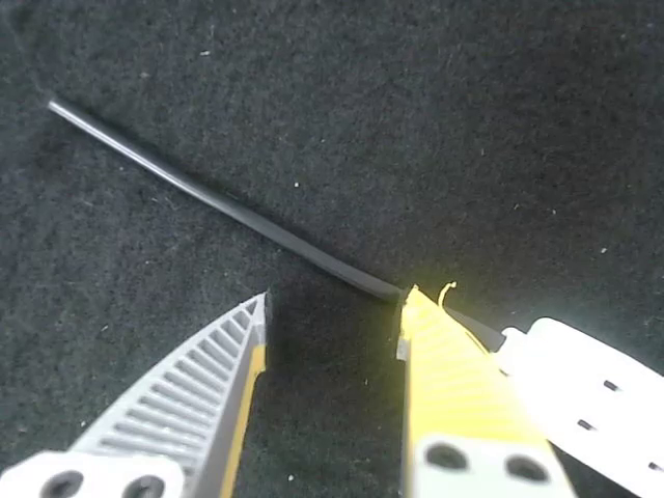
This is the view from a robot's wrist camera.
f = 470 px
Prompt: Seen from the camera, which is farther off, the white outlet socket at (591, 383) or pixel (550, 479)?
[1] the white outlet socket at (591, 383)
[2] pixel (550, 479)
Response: 1

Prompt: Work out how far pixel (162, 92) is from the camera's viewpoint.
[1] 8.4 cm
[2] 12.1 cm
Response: 2

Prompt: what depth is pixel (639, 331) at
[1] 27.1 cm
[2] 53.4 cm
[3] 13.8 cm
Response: 3

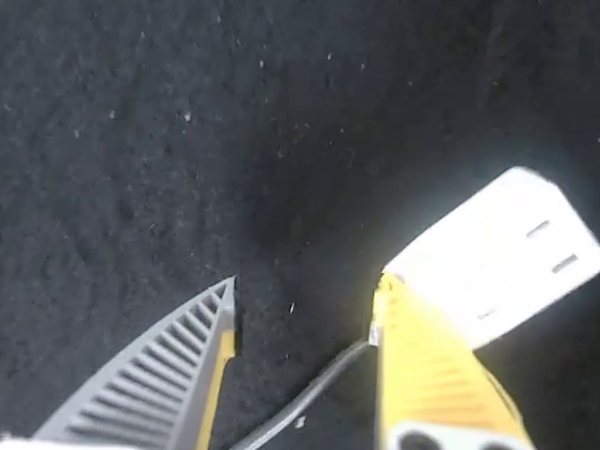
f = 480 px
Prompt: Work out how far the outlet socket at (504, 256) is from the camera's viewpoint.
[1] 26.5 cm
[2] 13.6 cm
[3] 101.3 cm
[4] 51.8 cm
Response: 2

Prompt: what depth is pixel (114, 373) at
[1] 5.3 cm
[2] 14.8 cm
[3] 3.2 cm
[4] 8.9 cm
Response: 4

